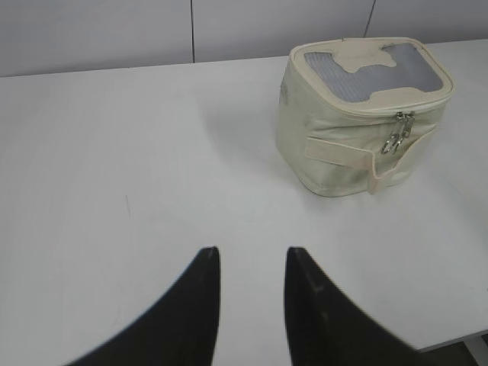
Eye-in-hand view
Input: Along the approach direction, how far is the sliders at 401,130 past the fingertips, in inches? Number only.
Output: 11.8
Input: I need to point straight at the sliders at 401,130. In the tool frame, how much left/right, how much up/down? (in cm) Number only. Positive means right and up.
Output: (+16.6, -3.0)
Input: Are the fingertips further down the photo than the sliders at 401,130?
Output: yes
